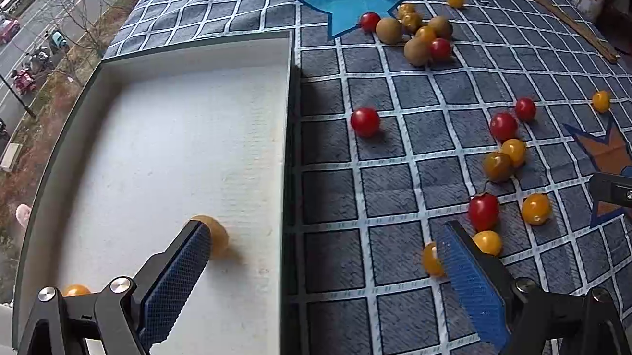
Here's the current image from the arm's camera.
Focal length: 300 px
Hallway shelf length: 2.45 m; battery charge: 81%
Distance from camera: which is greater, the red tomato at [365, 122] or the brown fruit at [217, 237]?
The red tomato.
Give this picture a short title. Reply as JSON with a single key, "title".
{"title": "Gripper Over a White Tray and Scattered Small Fruits"}
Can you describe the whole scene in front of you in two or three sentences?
A white tray with a dark rim sits on the left, holding a couple of orange-coloured round items, next to a dark cloth with a pale grid pattern. Red, orange and brown round fruits are scattered over the cloth, along with a blue star shape and an orange star shape on a dark background. The two gripper fingers, with blue textured pads, reach in from the bottom, and a street with parked vehicles shows at the upper left.
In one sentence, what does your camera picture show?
It shows a gripper with blue-padded fingers above a white tray and a checked cloth strewn with small red, orange and brown fruits.
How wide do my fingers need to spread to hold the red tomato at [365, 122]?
About 0.8 inches.
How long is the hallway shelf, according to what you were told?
The hallway shelf is 2.45 m long.
